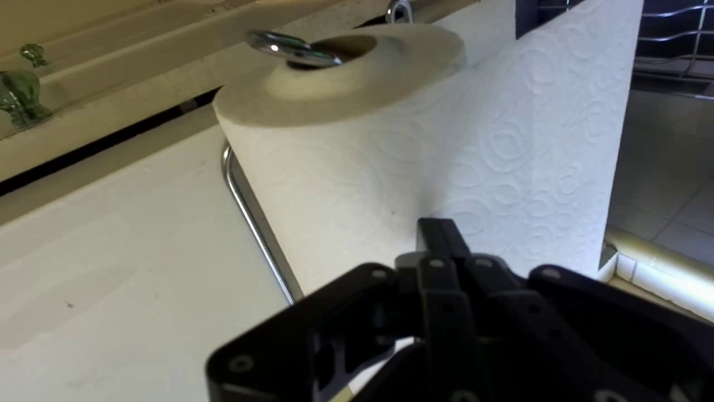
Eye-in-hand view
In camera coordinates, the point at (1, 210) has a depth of 22 cm.
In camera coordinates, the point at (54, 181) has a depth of 24 cm.
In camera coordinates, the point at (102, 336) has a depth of 25 cm.
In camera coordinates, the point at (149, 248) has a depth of 25 cm.
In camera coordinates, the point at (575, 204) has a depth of 25 cm.
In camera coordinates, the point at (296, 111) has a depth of 16 cm.
